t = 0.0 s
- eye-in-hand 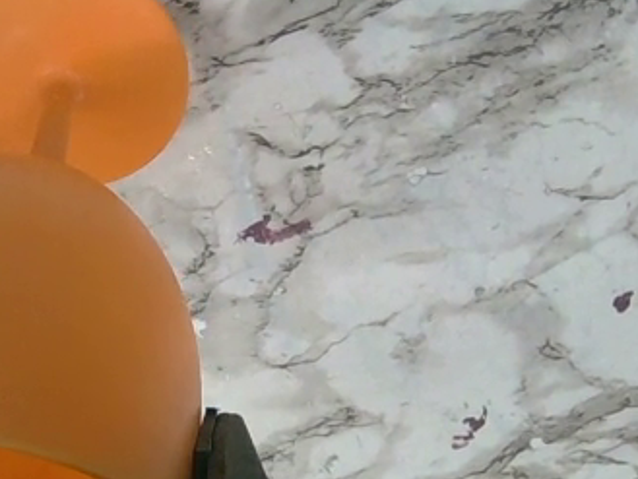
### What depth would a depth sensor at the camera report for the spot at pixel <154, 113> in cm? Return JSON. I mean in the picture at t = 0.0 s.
{"value_cm": 23.4}

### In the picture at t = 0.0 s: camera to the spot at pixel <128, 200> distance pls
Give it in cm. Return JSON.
{"value_cm": 27.2}

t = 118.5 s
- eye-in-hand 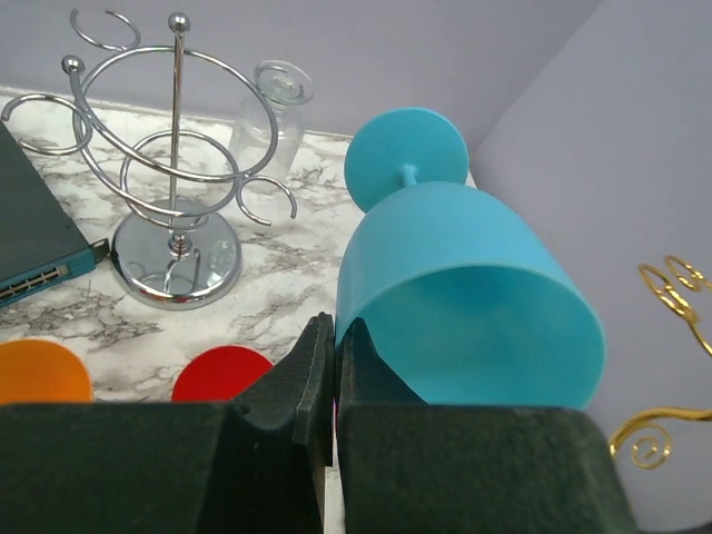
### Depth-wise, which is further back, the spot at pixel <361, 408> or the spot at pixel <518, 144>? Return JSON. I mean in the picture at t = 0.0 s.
{"value": "spot at pixel <361, 408>"}

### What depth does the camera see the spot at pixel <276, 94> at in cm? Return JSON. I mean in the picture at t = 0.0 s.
{"value_cm": 26.4}

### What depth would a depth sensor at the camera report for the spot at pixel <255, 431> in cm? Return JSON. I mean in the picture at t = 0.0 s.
{"value_cm": 32.6}

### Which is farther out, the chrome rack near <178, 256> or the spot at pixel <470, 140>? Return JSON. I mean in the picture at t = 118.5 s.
{"value": "spot at pixel <470, 140>"}

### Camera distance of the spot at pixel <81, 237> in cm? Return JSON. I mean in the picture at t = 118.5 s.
{"value_cm": 45.5}

